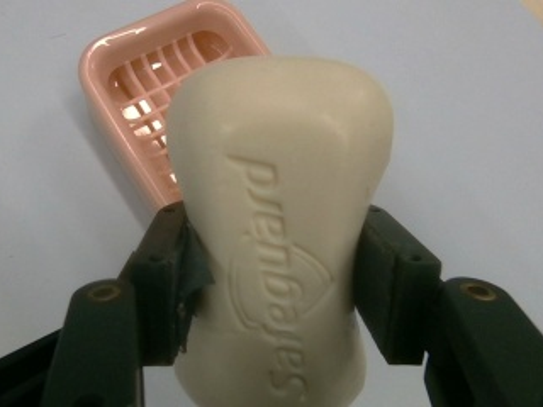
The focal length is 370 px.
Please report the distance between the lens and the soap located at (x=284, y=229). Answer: 8.1 centimeters
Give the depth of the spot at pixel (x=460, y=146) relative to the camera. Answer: 23.6 centimeters
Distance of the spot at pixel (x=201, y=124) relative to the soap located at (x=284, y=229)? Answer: 2.9 centimeters
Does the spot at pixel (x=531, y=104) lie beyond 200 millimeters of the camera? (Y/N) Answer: Y
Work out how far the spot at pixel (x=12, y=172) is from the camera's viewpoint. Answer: 16.3 centimeters
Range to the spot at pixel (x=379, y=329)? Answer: 8.1 centimeters
